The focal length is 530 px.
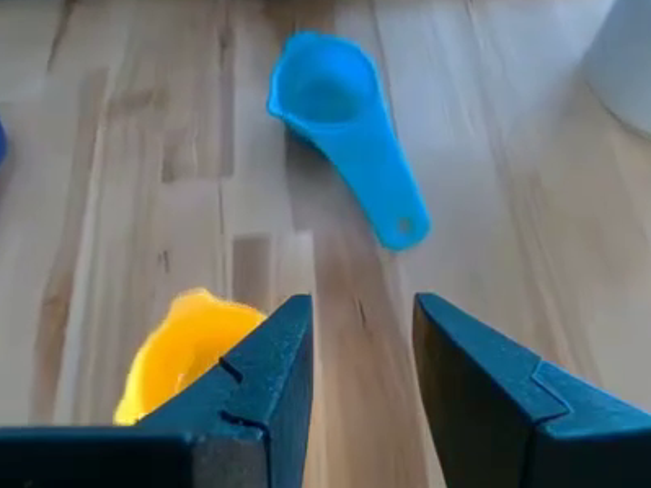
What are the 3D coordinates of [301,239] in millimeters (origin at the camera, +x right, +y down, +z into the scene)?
(-13, -3, 294)

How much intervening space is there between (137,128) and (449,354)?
299mm

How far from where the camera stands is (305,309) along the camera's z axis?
0.313 ft

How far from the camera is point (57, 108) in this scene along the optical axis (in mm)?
343

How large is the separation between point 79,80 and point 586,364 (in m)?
0.352

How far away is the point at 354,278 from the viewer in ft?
0.926

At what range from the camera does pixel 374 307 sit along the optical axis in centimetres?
27.5

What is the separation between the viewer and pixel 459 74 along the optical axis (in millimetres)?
339

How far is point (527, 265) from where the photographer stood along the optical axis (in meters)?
0.281

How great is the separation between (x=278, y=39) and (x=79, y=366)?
24.1cm

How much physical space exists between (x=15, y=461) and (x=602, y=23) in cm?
37.5

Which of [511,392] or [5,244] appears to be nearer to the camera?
[511,392]

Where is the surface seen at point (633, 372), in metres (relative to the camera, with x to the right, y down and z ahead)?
(0.147, 0.061, 0.255)

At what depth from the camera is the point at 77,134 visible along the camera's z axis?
0.333 metres

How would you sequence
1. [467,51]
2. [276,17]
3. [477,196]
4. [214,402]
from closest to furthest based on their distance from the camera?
[214,402] → [477,196] → [467,51] → [276,17]

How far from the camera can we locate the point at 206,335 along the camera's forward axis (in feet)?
0.813

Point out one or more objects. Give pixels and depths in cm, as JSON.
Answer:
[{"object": "teal cup", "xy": [341, 113], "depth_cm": 30.0}, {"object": "yellow cup", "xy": [181, 358], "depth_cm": 24.9}]

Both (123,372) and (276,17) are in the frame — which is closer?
(123,372)
